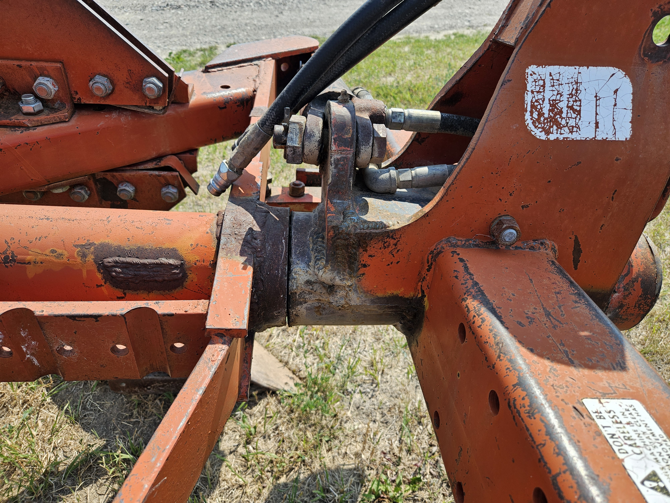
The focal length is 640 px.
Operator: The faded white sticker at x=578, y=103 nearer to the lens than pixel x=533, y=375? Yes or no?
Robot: no
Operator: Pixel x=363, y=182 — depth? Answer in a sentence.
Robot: It's 838 mm away.
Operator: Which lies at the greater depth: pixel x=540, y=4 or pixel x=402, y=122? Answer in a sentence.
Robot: My answer is pixel x=402, y=122.
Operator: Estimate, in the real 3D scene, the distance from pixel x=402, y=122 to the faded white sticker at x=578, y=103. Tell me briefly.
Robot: roughly 209 mm
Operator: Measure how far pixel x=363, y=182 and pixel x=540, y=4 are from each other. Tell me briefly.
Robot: Straight line: 295 mm.
